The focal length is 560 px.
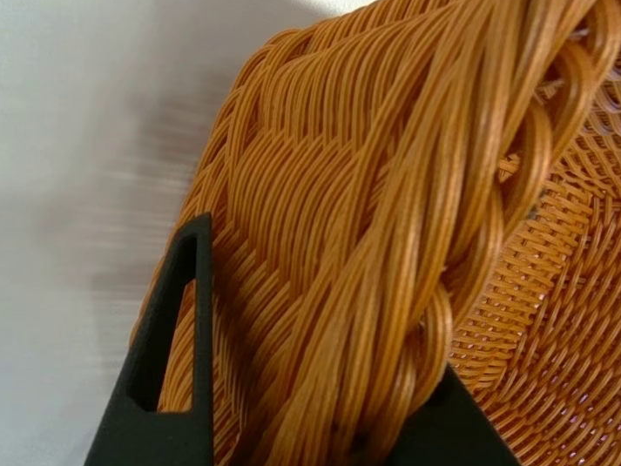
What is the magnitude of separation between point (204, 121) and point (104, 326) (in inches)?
2.92

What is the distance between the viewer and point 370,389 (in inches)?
2.75

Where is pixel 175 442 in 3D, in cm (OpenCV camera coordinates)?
(-1.8, 2.8, 7.2)

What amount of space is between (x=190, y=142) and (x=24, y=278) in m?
0.065

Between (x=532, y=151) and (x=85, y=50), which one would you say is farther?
(x=85, y=50)

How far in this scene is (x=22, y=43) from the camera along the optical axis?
13.2cm

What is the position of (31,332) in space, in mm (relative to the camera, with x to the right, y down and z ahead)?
(-85, 30, 161)

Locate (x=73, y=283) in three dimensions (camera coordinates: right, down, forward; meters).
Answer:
(-0.073, 0.015, 0.165)

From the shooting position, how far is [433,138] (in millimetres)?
68

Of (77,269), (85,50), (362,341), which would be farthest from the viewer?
(77,269)

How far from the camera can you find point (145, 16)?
0.151 metres

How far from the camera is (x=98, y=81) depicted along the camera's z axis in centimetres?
14.9

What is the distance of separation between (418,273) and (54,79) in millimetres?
116

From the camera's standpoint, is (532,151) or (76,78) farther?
(76,78)

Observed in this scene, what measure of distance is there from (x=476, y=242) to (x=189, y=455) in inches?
1.78

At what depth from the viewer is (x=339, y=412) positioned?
70 millimetres

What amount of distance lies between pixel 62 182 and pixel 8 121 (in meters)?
0.022

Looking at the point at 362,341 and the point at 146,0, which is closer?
the point at 362,341

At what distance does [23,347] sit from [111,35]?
0.096m

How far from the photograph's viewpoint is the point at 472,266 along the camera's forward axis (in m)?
0.072

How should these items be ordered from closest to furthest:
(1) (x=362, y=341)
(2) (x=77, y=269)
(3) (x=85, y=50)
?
(1) (x=362, y=341) < (3) (x=85, y=50) < (2) (x=77, y=269)

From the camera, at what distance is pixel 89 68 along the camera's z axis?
0.477 ft

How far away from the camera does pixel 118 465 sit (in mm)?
68
